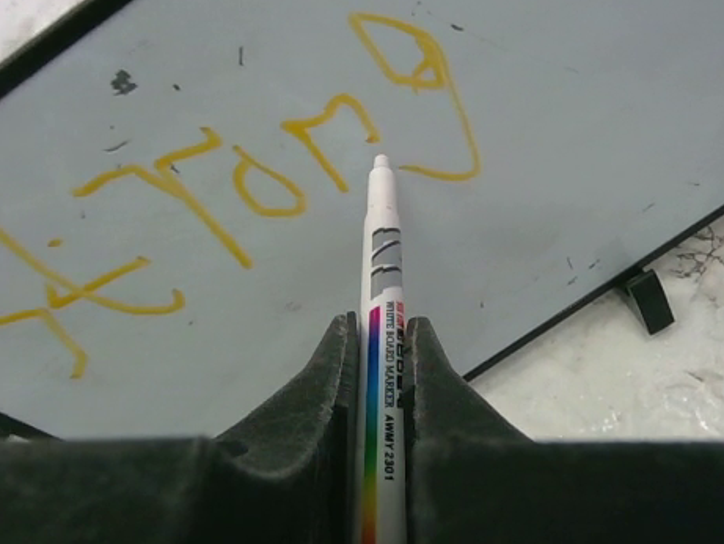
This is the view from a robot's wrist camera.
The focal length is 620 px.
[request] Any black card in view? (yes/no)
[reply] no
[request] Tell me how far into the scene the white marker at (x=382, y=296) sits, measured from the camera. Use mm. No need to be exact.
[reply] roughly 142 mm
[request] Locate a whiteboard and estimate the distance from the camera (mm).
[reply] (x=569, y=11), 177 mm
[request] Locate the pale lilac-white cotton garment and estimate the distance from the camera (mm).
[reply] not in view
